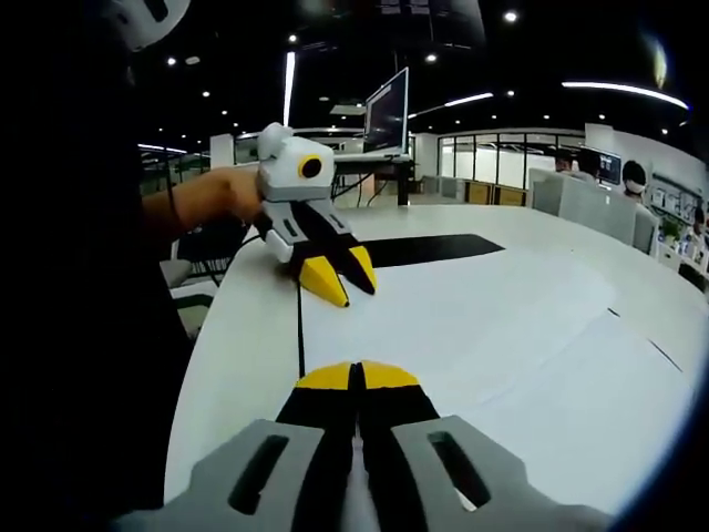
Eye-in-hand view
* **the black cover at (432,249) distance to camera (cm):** 33.0
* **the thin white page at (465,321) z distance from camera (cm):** 16.8
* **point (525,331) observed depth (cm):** 14.5
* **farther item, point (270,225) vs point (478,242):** point (478,242)
